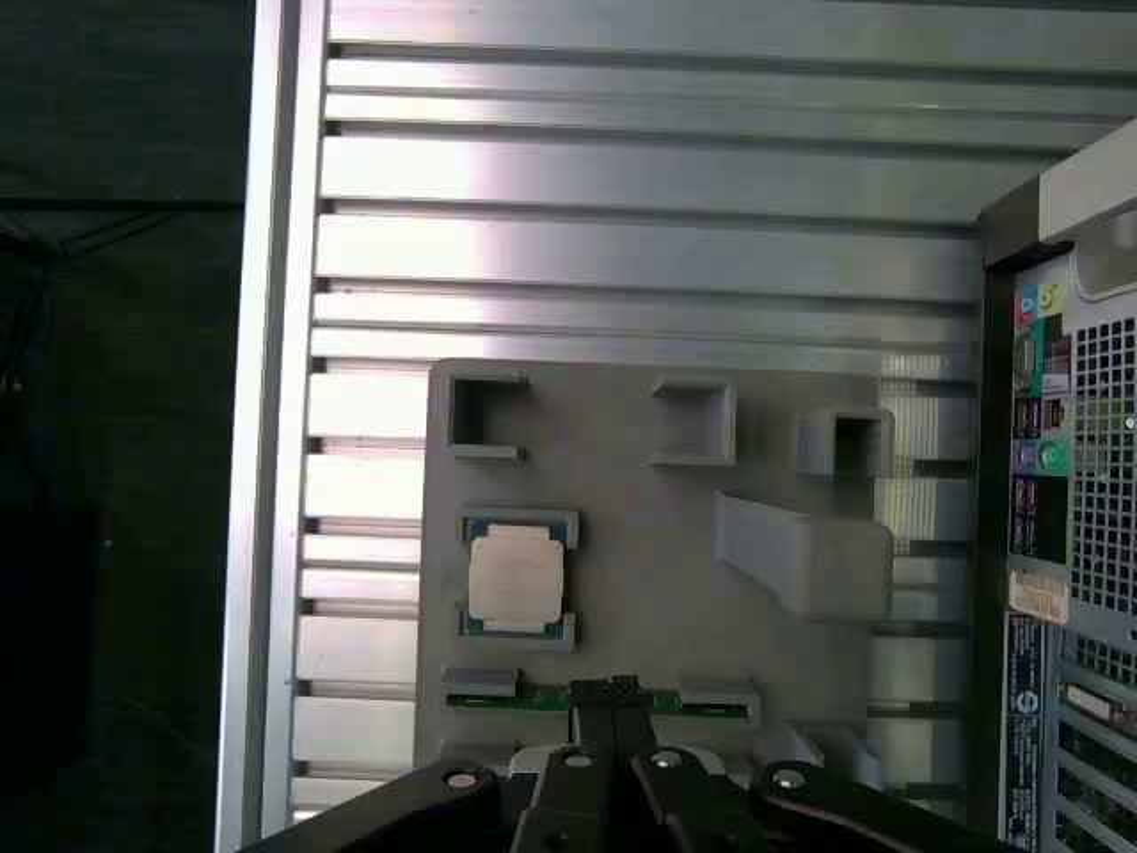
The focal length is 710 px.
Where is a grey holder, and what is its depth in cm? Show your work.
Pixel: (826, 567)
Edges: (791, 610), (809, 516)
Size in the image = √((809 - 791)² + (610 - 516)²) = 96 px
Actual size ≈ 2.8 cm
Distance from the camera = focal length × actual size / size in the image = 710 × 2.8 / 96 = 20.7 cm
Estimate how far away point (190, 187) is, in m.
1.22
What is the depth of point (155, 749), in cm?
119.3
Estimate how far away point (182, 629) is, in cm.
119.6
